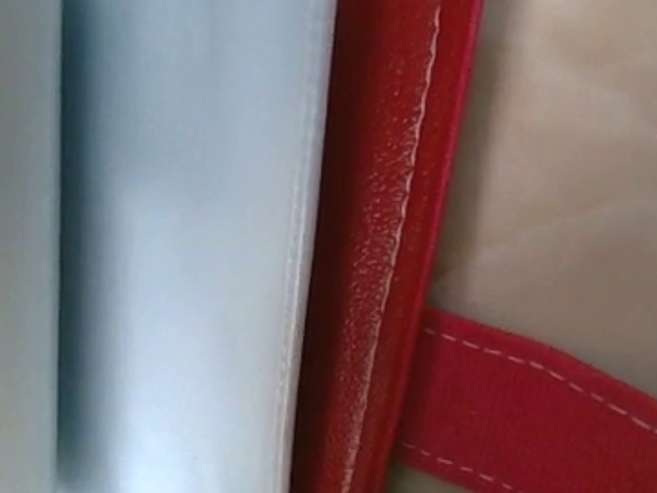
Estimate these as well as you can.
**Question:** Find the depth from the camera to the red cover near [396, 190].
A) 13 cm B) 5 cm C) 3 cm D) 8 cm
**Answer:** D

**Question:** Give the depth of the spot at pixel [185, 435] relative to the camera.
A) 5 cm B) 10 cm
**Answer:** B

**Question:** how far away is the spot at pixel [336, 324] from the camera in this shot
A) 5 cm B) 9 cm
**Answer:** B

